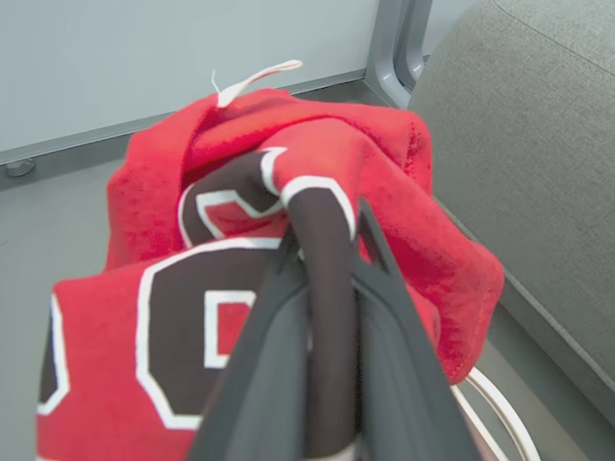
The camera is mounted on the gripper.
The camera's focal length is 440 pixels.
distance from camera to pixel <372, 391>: 69 millimetres.
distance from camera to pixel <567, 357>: 438 millimetres.
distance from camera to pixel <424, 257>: 125 millimetres.
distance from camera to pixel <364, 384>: 73 millimetres.
